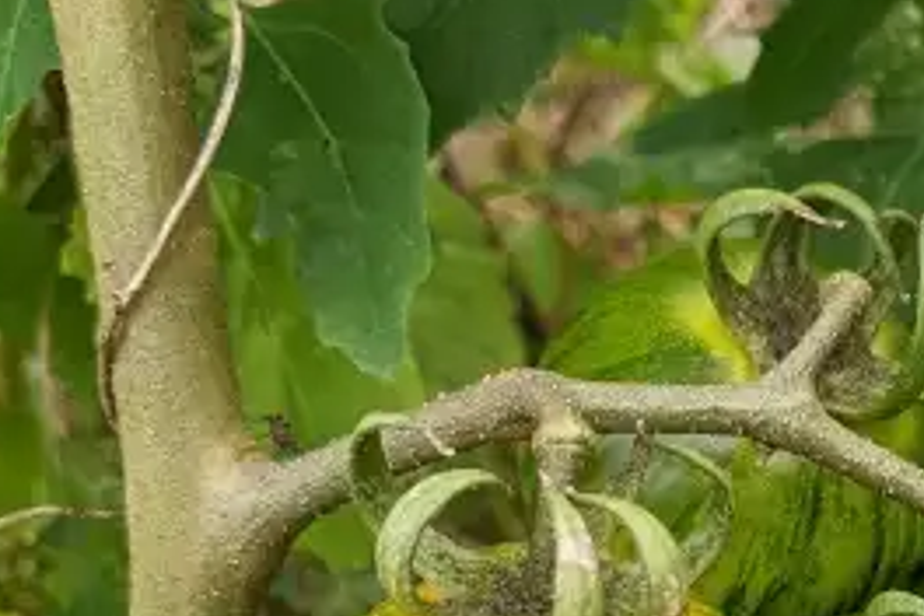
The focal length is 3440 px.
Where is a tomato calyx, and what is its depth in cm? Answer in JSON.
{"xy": [533, 554], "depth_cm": 34.8}
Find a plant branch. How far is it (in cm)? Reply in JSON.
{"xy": [827, 449], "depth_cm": 35.8}
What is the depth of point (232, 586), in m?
0.40
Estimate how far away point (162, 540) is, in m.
0.40
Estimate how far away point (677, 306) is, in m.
0.41
